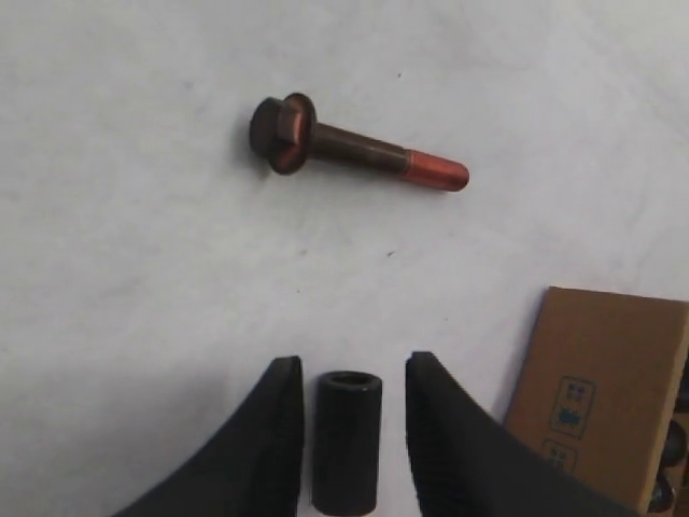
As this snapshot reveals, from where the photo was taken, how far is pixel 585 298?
0.18 m

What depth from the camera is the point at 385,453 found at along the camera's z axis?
5.87 inches

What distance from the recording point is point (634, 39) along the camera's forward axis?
0.20 metres

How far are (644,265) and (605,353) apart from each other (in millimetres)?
64

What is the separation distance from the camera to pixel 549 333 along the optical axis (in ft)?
0.59

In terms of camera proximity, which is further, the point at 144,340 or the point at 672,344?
the point at 672,344

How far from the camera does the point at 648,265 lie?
21.1cm

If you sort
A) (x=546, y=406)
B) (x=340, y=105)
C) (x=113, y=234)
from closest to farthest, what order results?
(x=113, y=234) < (x=340, y=105) < (x=546, y=406)

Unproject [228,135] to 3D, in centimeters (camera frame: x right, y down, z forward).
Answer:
(-2.9, -2.4, 12.6)

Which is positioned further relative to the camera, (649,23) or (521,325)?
(649,23)

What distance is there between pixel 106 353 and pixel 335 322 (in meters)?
0.06

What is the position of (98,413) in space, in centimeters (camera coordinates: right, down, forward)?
(-5.4, 3.8, 11.4)

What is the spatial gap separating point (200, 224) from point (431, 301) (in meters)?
0.07

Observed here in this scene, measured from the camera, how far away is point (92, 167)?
0.11 metres

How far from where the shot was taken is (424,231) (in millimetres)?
154

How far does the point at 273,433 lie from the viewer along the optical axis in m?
0.09

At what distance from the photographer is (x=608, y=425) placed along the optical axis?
15.4cm

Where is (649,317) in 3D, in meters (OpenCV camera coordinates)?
(0.089, 0.024, 0.160)

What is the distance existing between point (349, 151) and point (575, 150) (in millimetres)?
96

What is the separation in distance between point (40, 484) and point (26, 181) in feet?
0.20

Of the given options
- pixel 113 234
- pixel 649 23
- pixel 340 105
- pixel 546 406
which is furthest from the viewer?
pixel 649 23

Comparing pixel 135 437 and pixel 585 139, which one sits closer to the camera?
pixel 135 437

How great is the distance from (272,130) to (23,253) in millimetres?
57
